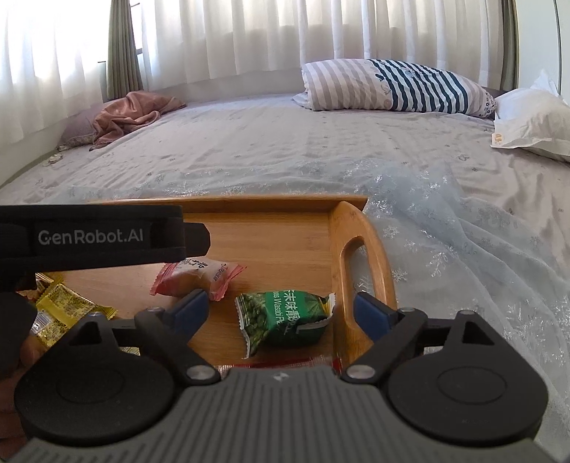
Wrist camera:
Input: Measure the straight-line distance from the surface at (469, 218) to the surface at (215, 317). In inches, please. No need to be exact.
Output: about 10 inches
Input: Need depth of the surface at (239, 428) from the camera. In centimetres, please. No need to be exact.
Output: about 4 centimetres
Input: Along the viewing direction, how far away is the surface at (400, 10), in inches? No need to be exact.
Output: about 40 inches
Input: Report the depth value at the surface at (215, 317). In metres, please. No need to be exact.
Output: about 0.19 metres
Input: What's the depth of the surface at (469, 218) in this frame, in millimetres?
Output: about 234 millimetres
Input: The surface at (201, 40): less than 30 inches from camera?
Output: no
